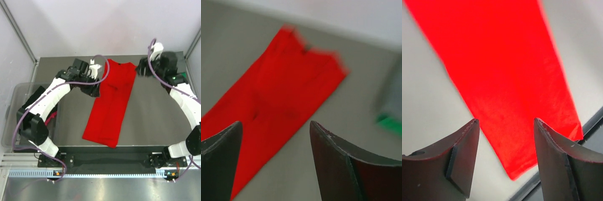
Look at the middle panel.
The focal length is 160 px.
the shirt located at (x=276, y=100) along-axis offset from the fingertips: 191 millimeters.
